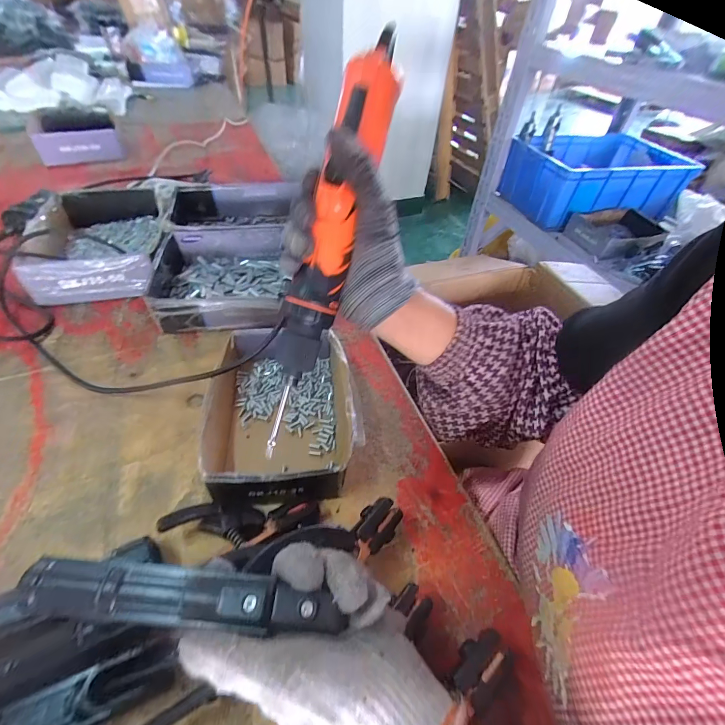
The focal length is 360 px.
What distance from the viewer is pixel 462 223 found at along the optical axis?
2.307 meters

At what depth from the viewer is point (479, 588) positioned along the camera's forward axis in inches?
12.23

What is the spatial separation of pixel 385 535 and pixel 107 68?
2900mm

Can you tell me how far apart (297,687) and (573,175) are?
1.333 meters

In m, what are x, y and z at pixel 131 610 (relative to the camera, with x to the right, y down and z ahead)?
(-0.139, 0.150, 0.219)

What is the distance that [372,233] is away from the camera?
24.5 cm

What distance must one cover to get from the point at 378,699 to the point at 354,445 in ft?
0.621

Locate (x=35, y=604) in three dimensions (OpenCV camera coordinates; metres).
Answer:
(-0.198, 0.147, 0.219)

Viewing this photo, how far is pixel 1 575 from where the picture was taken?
0.990 ft

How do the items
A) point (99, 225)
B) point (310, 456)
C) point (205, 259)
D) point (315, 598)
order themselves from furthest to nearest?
point (99, 225)
point (205, 259)
point (310, 456)
point (315, 598)

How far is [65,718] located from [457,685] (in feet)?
0.813

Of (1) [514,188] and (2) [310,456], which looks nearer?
(2) [310,456]

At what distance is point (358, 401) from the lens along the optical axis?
0.393m

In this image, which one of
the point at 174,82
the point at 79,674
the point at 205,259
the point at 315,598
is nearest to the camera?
the point at 315,598

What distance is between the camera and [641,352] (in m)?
0.220

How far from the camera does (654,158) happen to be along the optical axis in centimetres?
126.9

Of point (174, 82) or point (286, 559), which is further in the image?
point (174, 82)

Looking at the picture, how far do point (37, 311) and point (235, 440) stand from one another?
0.394 metres

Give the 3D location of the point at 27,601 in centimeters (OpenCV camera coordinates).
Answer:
(-20.3, 14.5, 22.0)

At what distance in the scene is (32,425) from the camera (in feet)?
1.315

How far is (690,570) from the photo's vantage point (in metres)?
0.147

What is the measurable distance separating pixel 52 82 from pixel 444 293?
1.617 meters

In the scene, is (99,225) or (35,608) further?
(99,225)
